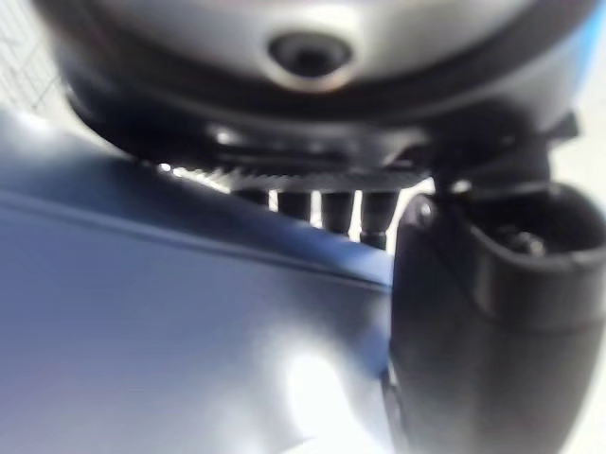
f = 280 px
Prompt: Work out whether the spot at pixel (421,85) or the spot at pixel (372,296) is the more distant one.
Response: the spot at pixel (372,296)

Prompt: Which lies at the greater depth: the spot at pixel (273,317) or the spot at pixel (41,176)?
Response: the spot at pixel (273,317)

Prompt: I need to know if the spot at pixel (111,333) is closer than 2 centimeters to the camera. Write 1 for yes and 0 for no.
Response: 0

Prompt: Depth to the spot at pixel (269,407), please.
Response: approximately 7.7 centimeters

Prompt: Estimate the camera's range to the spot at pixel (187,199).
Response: approximately 5.7 centimeters

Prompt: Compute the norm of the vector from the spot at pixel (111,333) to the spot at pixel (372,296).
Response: approximately 5.6 centimeters

